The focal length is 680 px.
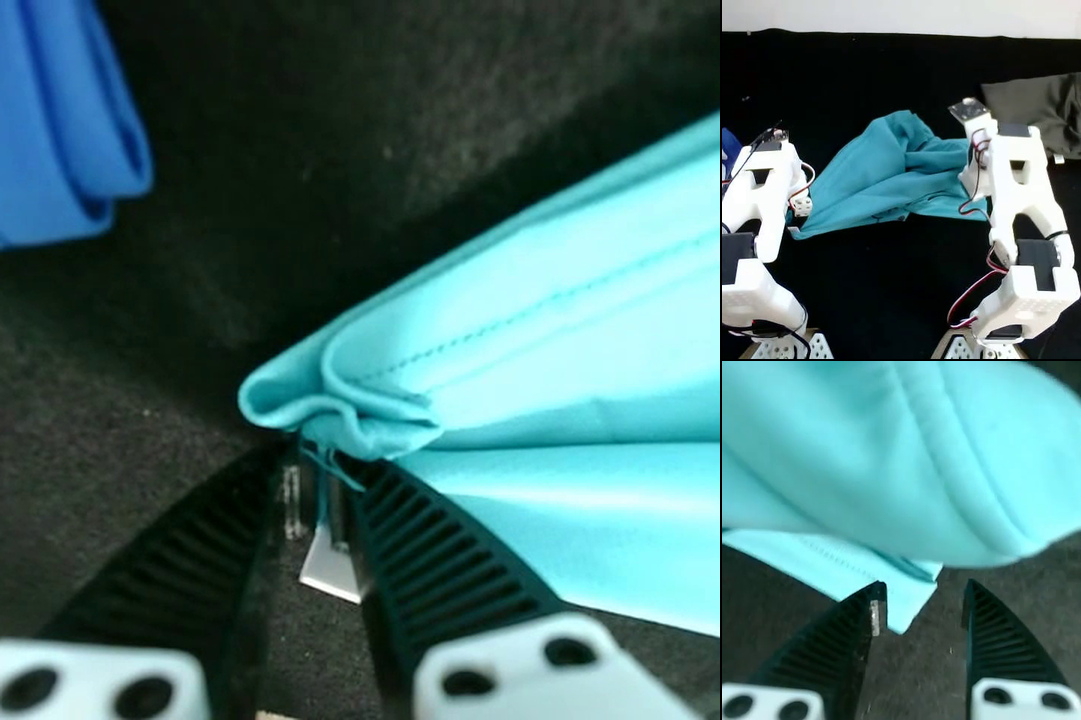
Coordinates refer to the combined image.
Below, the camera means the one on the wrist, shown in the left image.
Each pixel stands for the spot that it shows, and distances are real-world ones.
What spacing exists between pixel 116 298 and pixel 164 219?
0.018 meters

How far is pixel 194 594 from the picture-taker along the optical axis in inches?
3.53

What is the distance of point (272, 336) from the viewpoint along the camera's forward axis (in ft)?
0.417

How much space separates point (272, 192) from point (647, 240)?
0.061 m

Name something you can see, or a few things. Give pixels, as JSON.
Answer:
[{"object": "teal shirt", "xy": [354, 413]}]

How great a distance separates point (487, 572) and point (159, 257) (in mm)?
74

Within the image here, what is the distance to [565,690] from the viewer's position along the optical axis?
2.78 inches

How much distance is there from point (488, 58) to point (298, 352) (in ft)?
0.189

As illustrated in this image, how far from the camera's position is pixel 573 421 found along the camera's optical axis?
130 millimetres

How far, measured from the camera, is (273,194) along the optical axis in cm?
11.1

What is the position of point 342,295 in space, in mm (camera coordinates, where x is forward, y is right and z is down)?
(122, -3, -11)

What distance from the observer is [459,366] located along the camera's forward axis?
121mm

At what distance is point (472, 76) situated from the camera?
100mm

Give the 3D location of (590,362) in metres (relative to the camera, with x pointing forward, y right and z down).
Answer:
(0.120, 0.042, 0.000)

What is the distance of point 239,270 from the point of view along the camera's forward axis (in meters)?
0.119
